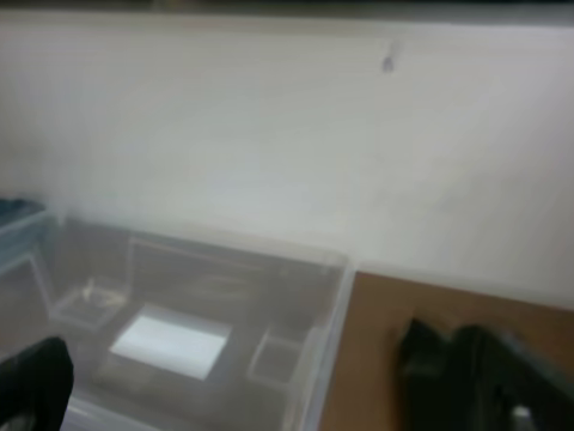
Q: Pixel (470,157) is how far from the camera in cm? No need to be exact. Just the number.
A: 58
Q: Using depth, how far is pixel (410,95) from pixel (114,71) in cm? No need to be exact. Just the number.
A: 48
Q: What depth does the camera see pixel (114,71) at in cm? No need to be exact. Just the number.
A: 64
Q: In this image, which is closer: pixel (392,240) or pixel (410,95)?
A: pixel (410,95)
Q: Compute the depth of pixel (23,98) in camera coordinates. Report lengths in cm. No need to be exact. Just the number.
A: 70
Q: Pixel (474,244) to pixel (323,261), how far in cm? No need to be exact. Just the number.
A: 24
